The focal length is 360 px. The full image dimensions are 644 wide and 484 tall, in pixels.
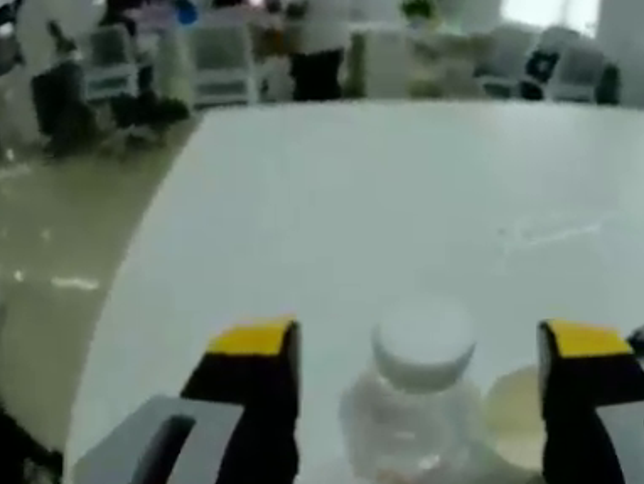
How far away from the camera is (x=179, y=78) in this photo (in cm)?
277.1

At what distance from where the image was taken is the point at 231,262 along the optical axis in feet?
1.293

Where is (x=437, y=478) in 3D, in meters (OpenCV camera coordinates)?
(0.040, 0.105, 0.126)

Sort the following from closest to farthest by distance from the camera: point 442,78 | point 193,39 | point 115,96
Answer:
point 193,39 → point 115,96 → point 442,78

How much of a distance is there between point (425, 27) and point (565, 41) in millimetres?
1314

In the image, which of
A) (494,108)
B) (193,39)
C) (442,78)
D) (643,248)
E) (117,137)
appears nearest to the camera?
(643,248)

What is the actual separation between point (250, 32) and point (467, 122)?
1.649 metres

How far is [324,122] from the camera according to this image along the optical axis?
0.737m

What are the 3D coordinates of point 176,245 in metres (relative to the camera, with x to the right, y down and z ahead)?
(-0.181, 0.010, 0.419)

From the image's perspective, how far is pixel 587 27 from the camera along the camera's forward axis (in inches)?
82.31

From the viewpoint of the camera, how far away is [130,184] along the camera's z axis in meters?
2.179

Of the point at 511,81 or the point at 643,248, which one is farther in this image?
the point at 511,81

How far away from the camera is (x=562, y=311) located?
0.973 ft

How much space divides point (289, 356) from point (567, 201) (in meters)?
0.522

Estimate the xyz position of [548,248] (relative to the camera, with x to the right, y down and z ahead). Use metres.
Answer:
(0.269, 0.017, 0.372)

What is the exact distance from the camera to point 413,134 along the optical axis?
67.1 centimetres

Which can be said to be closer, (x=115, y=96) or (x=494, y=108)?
(x=494, y=108)

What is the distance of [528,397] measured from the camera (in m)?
0.168

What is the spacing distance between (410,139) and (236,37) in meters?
1.703

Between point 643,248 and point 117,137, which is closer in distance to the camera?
point 643,248

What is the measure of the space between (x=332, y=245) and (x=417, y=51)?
2842mm

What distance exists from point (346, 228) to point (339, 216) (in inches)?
1.06

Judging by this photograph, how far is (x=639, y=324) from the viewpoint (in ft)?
0.839
